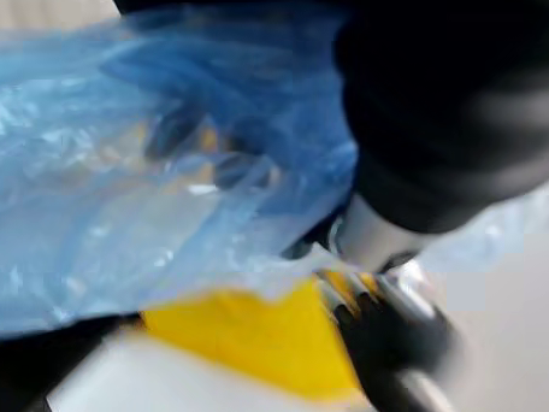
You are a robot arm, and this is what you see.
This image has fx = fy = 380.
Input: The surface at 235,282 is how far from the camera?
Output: Its depth is about 0.12 metres.
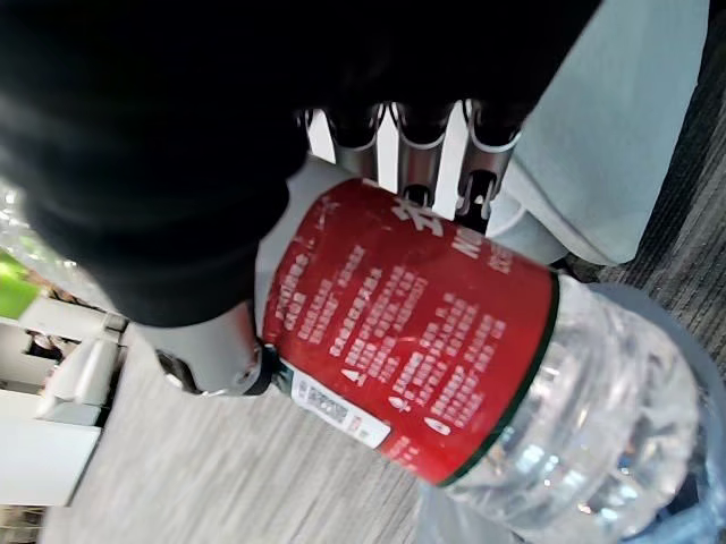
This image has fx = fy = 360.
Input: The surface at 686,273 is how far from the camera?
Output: Its depth is about 0.48 metres.
